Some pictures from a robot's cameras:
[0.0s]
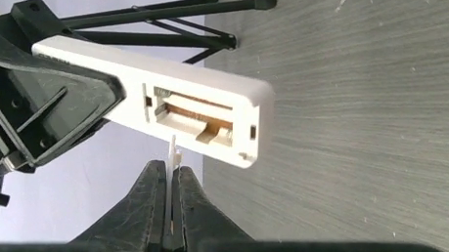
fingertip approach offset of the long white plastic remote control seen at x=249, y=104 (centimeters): 3.3
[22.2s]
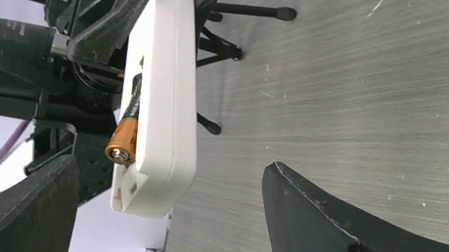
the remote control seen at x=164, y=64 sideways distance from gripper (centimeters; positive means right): -0.2
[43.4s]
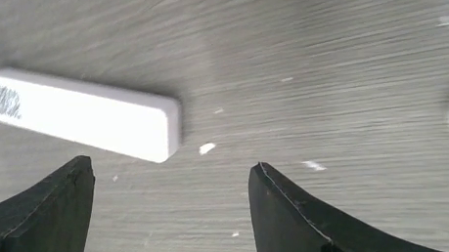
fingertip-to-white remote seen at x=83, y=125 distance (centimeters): 13.9
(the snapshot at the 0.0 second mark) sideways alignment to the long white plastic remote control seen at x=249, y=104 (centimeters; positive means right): +3.1
